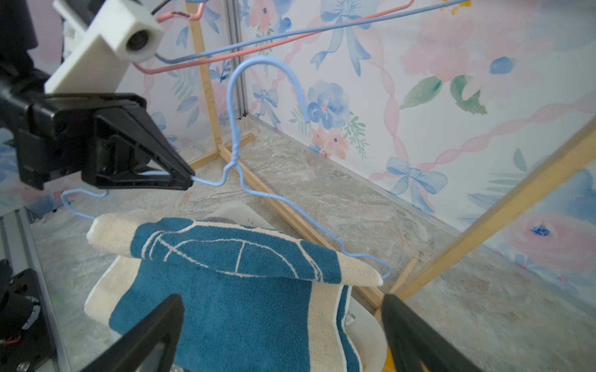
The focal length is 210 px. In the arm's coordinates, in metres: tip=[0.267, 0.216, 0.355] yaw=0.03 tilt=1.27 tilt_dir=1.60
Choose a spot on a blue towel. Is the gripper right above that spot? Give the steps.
Blue towel: at (264, 287)
Where the gripper would land: below the picture
Gap right in the picture ≈ -0.025 m
Gap up in the picture ≈ 0.071 m
Picture right, in the arm's axes = (cos(yaw), sin(yaw)) = (cos(0.03), sin(0.03)) = (1.000, 0.030)
Picture up, in the arm's axes = (-sin(yaw), cos(yaw)) = (-0.030, 1.000)
Move = gap right * picture right + gap up * picture up = -0.025 * (1.000, 0.030) + 0.071 * (-0.030, 1.000) = (-0.027, 0.070) m
Goal = tip + move = (0.267, 0.216) + (-0.027, 0.070) = (0.240, 0.286) m
Distance to move = sqrt((-0.027)^2 + 0.070^2) = 0.075 m
Lined up (within 0.02 m)? 0.075 >= 0.02, so no
